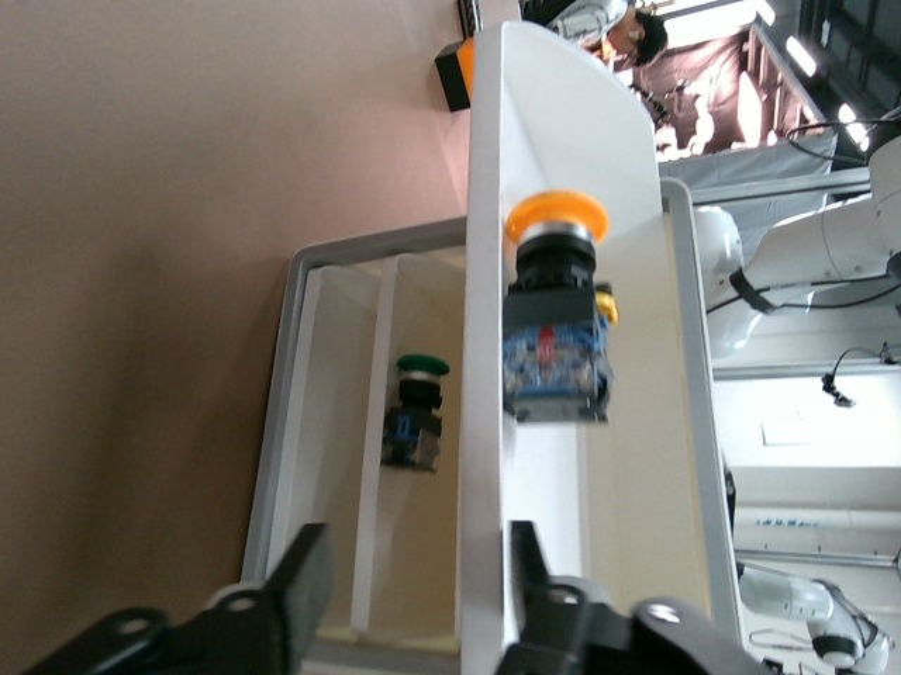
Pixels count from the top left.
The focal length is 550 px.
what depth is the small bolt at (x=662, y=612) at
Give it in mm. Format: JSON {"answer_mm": 105}
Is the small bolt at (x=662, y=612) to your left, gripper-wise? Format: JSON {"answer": false}
